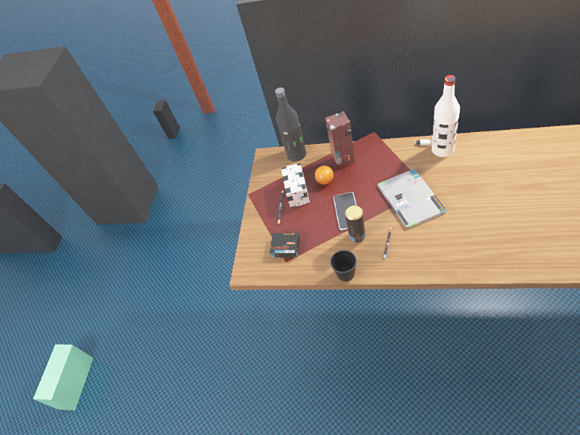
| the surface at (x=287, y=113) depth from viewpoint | 1.53 m |
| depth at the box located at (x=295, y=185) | 1.53 m |
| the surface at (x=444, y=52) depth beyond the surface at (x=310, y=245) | 0.26 m |
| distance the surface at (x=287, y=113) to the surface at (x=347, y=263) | 0.55 m |
